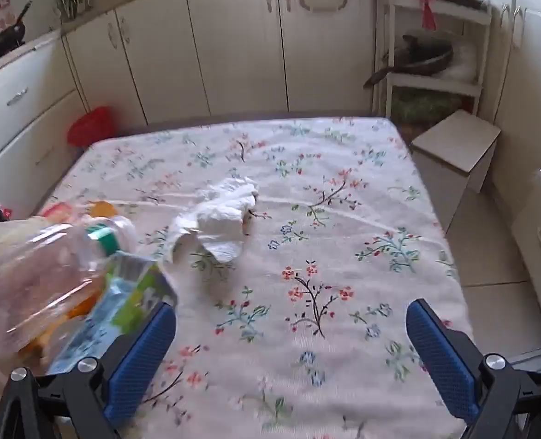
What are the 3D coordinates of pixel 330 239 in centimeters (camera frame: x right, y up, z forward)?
(4.8, -1.6, 22.6)

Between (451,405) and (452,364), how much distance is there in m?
0.01

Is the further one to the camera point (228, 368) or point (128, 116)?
point (128, 116)

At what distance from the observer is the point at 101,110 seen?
1189mm

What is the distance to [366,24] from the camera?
0.86 m

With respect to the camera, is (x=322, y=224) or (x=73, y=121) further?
(x=73, y=121)

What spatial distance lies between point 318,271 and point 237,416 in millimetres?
118

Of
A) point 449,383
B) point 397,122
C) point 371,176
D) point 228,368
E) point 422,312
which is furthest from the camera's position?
point 397,122

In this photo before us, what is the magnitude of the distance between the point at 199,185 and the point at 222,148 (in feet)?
0.25

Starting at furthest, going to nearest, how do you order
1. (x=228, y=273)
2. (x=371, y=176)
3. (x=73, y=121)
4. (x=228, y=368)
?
(x=73, y=121)
(x=371, y=176)
(x=228, y=273)
(x=228, y=368)

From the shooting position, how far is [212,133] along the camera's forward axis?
15.13 inches

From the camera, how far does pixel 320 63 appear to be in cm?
102.5

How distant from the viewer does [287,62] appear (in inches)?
41.23

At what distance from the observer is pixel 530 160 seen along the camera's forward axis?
0.52 m

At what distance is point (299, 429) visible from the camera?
128 millimetres

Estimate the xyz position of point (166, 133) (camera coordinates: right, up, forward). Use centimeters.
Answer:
(-16.4, 13.4, 40.8)

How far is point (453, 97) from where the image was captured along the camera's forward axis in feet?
2.59

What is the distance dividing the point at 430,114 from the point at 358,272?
0.91 meters

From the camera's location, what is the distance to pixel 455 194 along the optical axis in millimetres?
599

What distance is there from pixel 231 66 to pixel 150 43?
415 mm

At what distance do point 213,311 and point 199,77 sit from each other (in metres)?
1.22

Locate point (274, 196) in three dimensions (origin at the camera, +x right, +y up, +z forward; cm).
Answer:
(0.4, 2.2, 27.3)

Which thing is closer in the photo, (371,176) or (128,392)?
(128,392)
